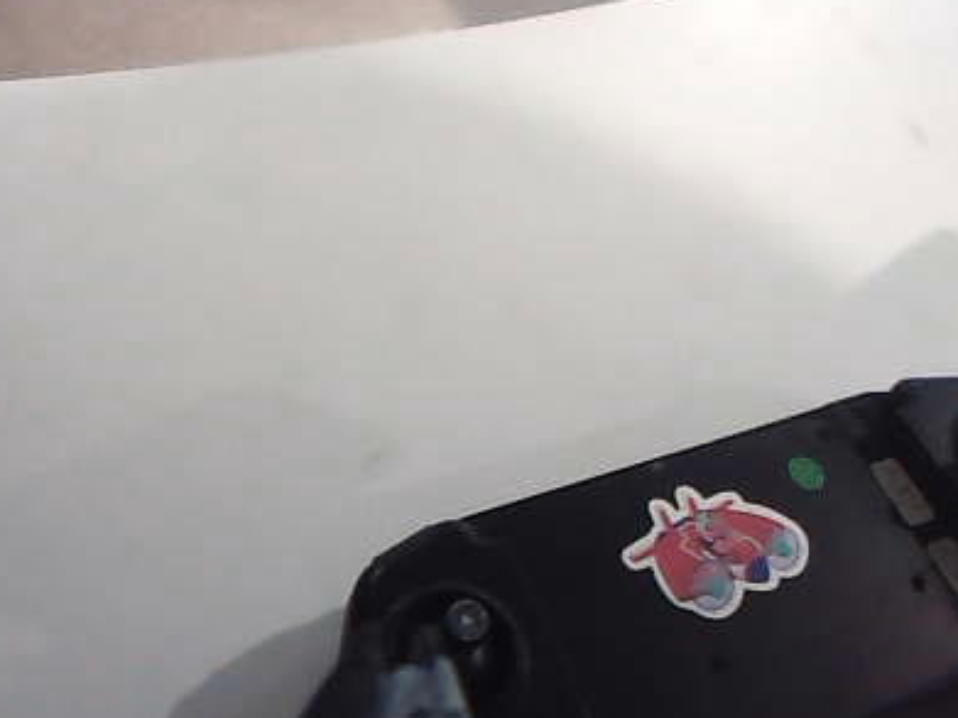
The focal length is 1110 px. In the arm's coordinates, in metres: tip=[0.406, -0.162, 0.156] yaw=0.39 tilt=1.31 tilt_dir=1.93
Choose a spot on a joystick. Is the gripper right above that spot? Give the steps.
Joystick: at (466, 623)
Spot straight below the gripper: below the picture
Error right in the picture ≈ 0.022 m
Error up in the picture ≈ 0.077 m
Picture right, in the arm's axes = (cos(yaw), sin(yaw)) = (cos(0.39), sin(0.39)) = (0.925, 0.380)
Picture up, in the arm's axes = (-sin(yaw), cos(yaw)) = (-0.380, 0.925)
Move = error right × picture right + error up × picture up = 0.022 × (0.925, 0.380) + 0.077 × (-0.380, 0.925) = (-0.009, 0.080) m
Target = tip + move = (0.406, -0.162) + (-0.009, 0.080) = (0.397, -0.082) m
Length of the move = √((-0.009)² + 0.080²) = 0.081 m
Lined up (within 0.02 m)? 0.081 ≥ 0.02, so no
